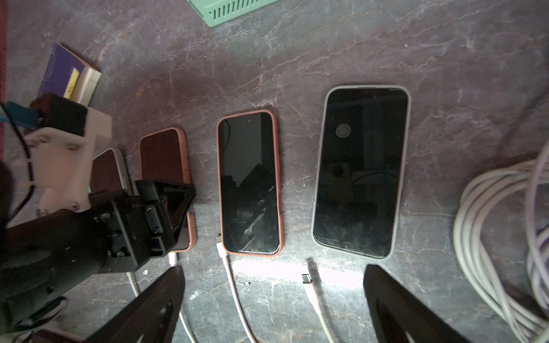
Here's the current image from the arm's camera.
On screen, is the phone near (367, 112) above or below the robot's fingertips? Above.
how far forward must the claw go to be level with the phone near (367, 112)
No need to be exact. Roughly 13 centimetres.
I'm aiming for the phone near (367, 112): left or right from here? Right.
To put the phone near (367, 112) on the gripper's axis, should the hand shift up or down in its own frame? Up.
